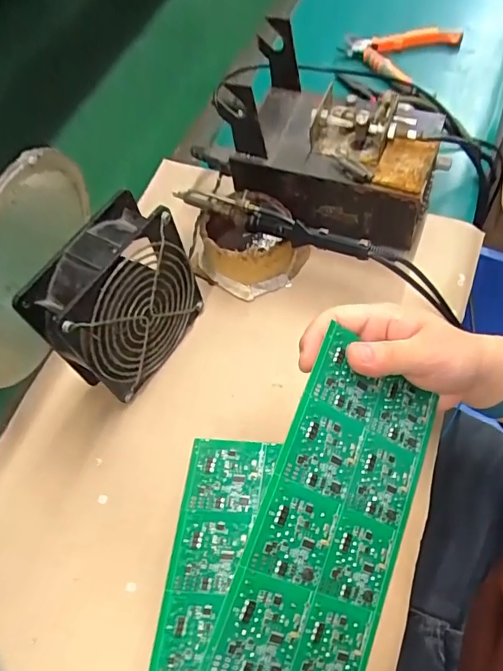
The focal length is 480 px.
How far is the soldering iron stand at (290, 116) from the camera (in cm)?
45.5
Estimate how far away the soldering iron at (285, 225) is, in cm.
42.2
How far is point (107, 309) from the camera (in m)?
0.35
